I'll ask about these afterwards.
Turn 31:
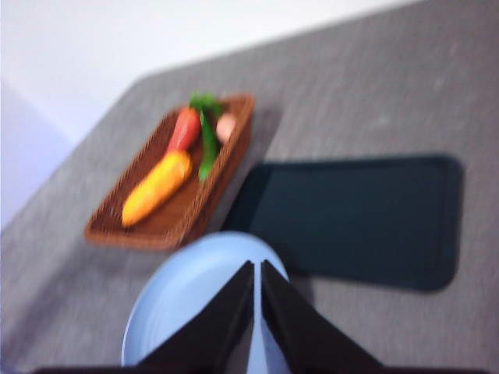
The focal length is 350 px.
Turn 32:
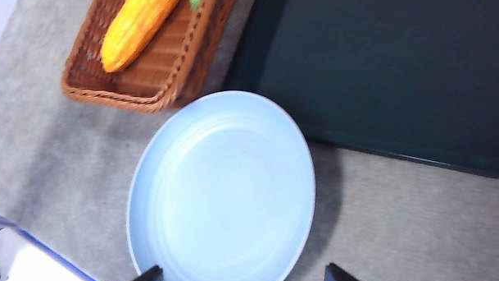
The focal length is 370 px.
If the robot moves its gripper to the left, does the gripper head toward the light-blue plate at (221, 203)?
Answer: yes
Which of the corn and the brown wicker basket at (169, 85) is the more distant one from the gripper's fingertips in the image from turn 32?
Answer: the corn
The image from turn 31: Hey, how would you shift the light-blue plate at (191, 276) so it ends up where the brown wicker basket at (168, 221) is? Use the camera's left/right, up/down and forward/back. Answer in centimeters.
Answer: 4.9 cm left, 5.9 cm up and 8.4 cm forward
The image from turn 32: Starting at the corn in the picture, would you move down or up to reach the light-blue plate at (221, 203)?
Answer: down
